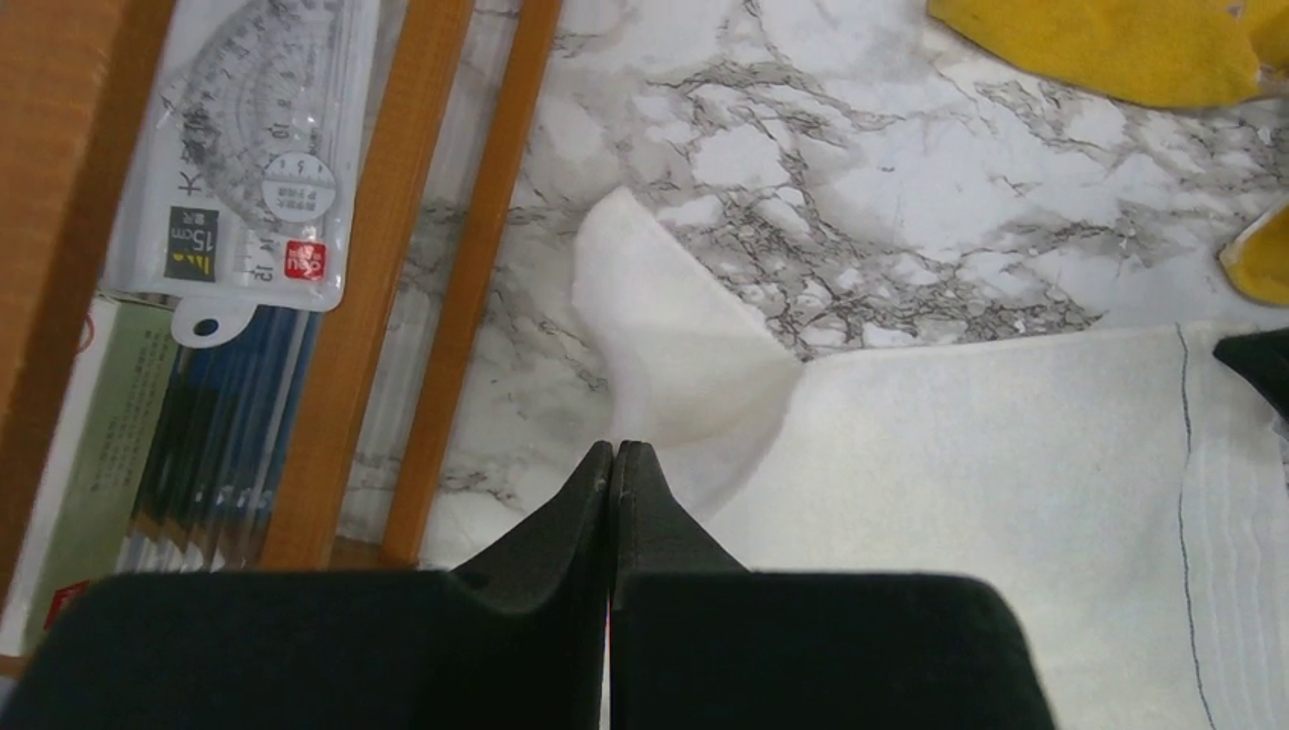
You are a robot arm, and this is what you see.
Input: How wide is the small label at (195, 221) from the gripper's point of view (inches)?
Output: 0.7
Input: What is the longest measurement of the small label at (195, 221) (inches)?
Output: 1.0
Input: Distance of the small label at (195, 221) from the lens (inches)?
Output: 8.8
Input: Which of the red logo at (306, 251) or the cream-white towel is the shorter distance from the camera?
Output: red logo
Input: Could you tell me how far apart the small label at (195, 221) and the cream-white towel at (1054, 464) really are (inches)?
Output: 18.0
